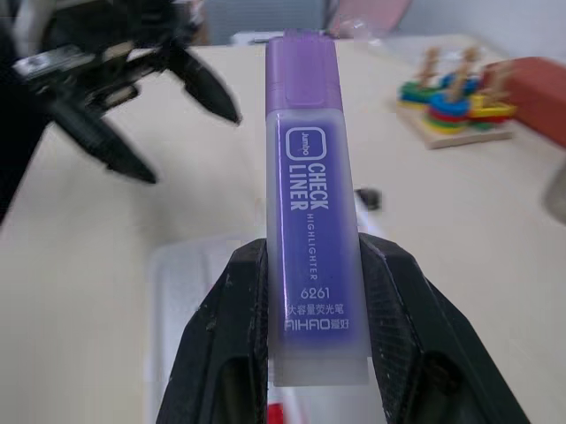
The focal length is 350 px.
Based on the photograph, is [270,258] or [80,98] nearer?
[270,258]

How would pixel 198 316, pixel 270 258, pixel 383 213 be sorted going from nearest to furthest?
pixel 198 316, pixel 270 258, pixel 383 213

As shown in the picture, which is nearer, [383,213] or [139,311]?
[139,311]

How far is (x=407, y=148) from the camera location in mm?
430

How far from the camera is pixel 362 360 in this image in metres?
0.081

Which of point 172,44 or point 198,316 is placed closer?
point 198,316

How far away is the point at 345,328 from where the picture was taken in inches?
3.18

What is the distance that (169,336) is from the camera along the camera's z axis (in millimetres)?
232

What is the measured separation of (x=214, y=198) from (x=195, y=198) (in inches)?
0.74

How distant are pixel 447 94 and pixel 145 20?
15.00 inches

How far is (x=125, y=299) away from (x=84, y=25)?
178mm

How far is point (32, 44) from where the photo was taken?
0.611 feet

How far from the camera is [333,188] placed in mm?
95

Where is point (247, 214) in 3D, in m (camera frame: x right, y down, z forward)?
(-0.029, 0.002, 0.325)

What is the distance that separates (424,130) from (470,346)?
17.10 inches

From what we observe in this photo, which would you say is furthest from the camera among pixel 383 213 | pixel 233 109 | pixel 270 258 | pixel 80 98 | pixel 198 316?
pixel 383 213

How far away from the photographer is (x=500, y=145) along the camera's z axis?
1.473 feet

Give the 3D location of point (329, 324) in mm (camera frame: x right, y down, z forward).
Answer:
(12, 26, 81)

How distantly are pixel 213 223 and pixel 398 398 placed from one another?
0.263m

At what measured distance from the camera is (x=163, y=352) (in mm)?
225

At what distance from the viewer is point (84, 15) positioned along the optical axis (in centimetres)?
18.3

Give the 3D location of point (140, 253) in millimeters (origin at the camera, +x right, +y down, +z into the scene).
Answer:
(-113, 34, 284)

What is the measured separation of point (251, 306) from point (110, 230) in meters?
0.274
